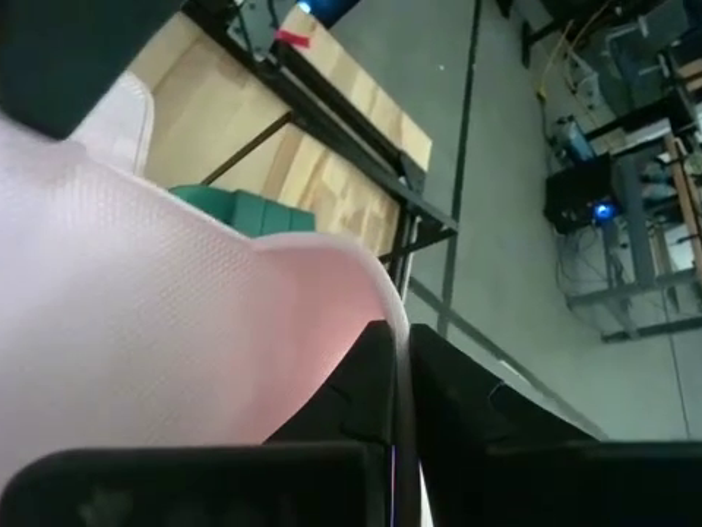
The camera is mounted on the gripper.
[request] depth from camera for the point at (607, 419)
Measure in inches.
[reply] The point at (607, 419) sits about 120.6 inches away.
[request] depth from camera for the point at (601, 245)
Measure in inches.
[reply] The point at (601, 245) sits about 132.0 inches away.
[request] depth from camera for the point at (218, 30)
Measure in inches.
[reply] The point at (218, 30) sits about 21.2 inches away.
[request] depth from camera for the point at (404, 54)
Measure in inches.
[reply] The point at (404, 54) sits about 106.7 inches away.
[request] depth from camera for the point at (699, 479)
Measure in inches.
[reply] The point at (699, 479) sits about 1.3 inches away.
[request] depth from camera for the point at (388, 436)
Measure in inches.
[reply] The point at (388, 436) sits about 2.5 inches away.
